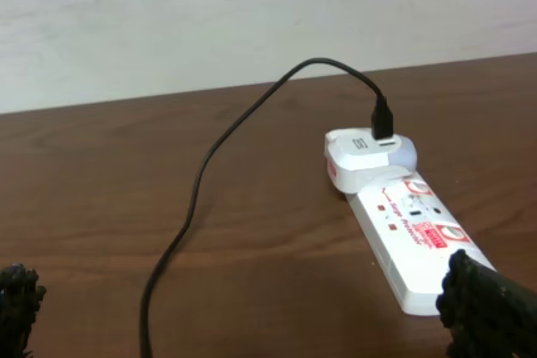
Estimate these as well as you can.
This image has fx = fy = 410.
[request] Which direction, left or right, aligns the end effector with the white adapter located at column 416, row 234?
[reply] right
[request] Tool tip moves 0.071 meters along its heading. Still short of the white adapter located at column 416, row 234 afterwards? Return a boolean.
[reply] true
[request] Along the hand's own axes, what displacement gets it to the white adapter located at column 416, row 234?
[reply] 0.134 meters right, 0.107 meters down, 0.172 meters forward
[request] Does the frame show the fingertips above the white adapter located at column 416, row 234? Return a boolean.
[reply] false
